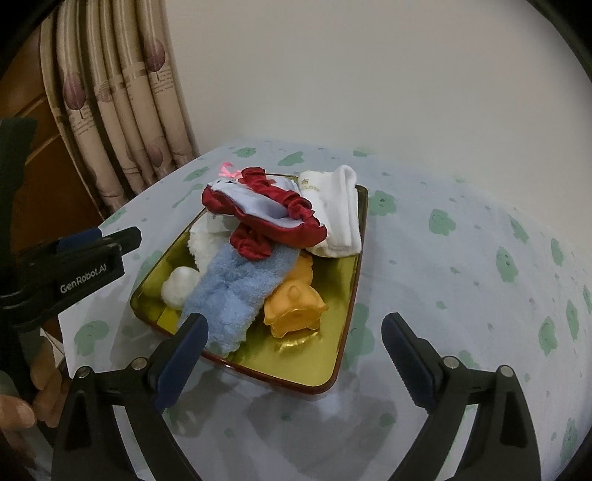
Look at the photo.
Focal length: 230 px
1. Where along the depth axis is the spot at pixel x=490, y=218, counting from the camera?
29.8 centimetres.
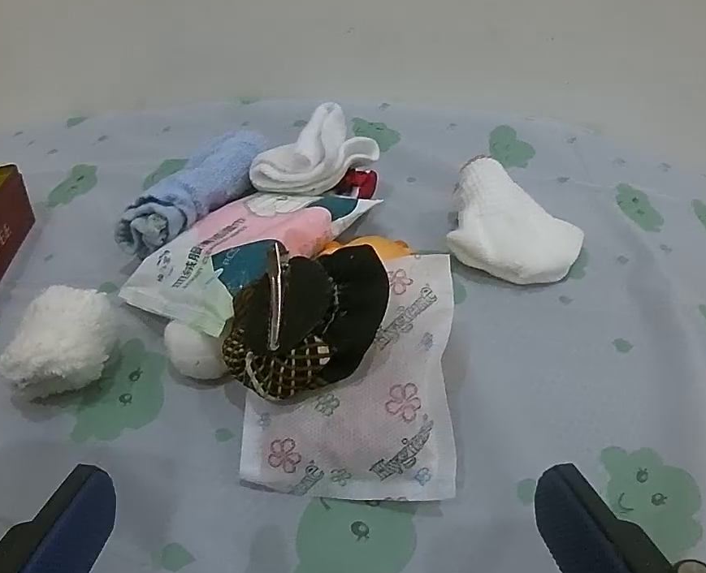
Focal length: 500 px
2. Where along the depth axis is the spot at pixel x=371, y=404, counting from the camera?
16.4 centimetres.
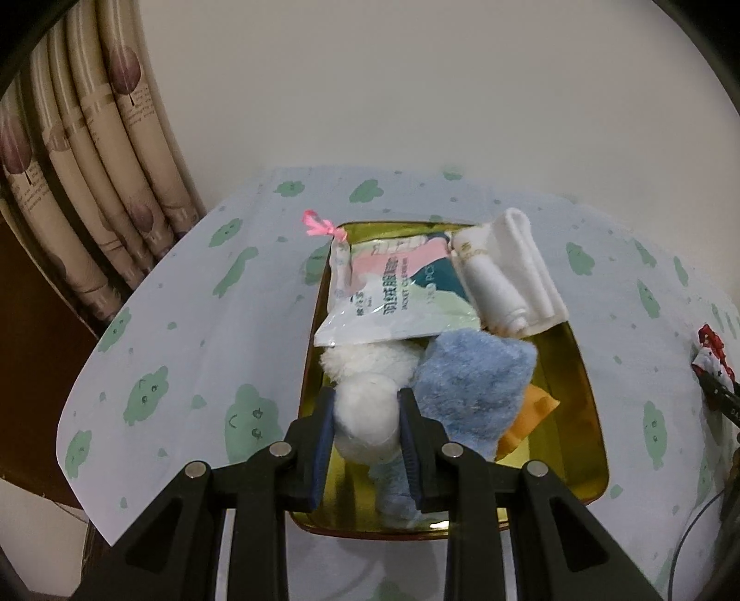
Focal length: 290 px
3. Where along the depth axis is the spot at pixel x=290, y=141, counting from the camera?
40.1 centimetres.
